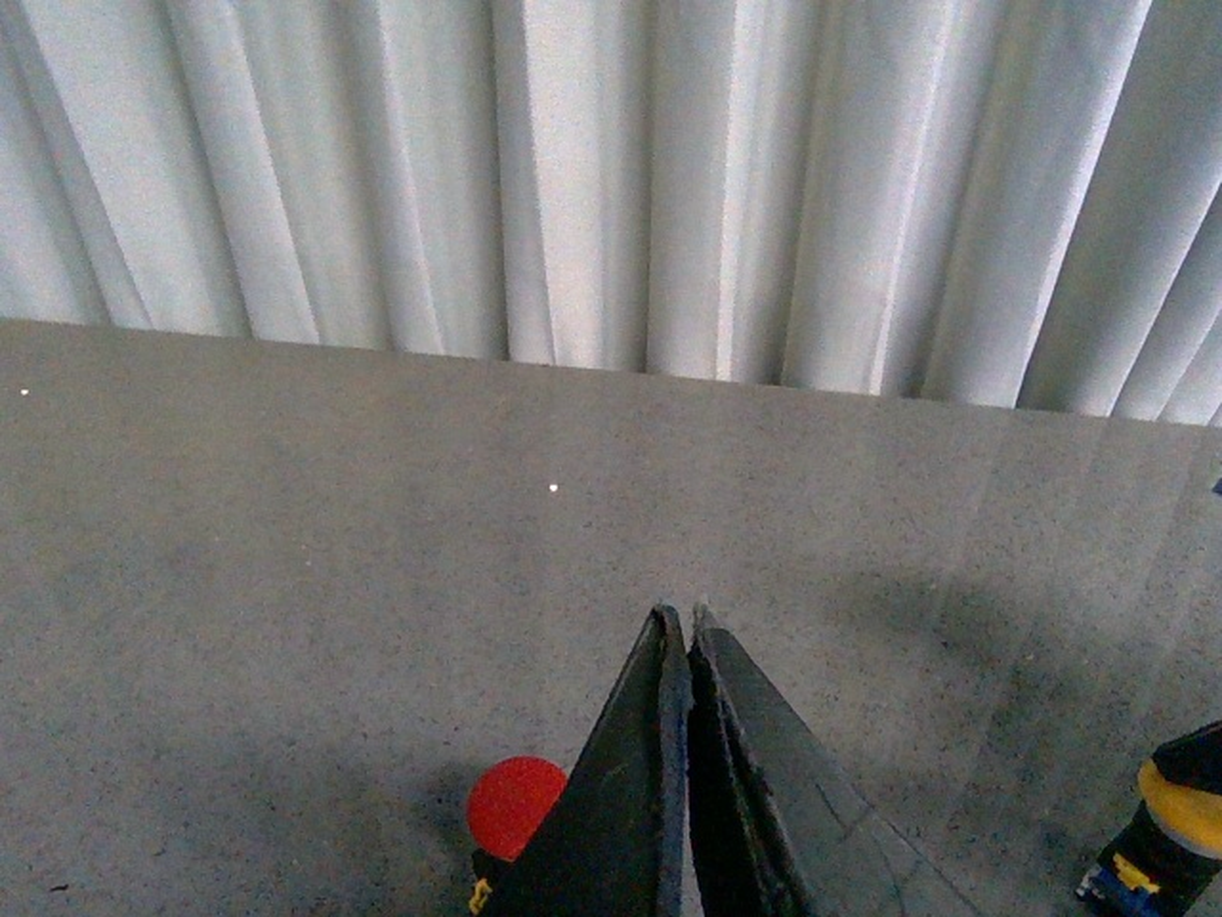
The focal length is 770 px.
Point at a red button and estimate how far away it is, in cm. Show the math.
Position in the image: (518, 801)
Edge pixels: (477, 848), (540, 758)
Size in pixels = √((540 − 477)² + (848 − 758)²) = 110 px
True size ≈ 3.6 cm
Depth = focal length × true size ÷ size in pixels = 770 × 3.6 ÷ 110 = 25.2 cm
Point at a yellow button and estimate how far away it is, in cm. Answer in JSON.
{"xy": [1186, 805], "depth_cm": 26.8}
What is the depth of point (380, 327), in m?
0.767
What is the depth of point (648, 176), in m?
0.644
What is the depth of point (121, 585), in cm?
47.4
